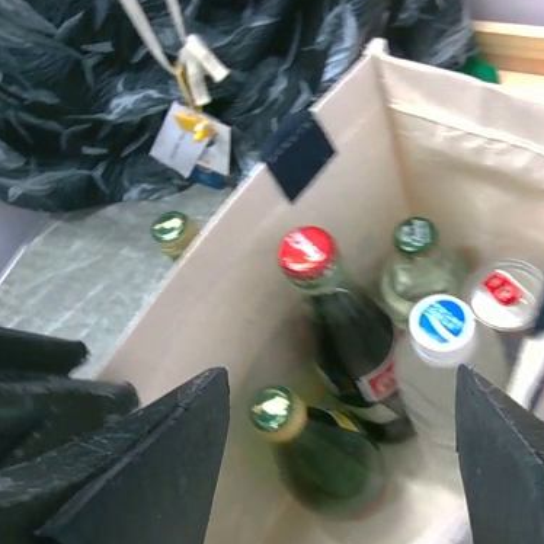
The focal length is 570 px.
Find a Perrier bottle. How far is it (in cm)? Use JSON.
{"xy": [329, 461], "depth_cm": 34.6}
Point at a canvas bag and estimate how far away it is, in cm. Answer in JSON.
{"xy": [517, 176], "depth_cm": 30.2}
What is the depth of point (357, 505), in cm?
38.6
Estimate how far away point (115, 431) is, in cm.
10.0
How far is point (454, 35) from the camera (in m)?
0.562
